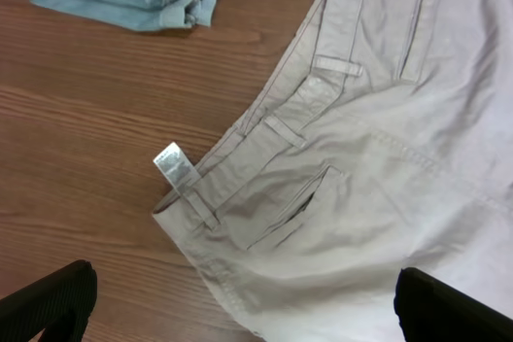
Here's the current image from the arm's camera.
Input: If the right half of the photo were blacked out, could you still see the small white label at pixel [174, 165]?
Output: yes
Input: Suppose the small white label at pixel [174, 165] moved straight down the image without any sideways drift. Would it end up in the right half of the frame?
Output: no
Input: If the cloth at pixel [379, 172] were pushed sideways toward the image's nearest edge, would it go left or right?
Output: right
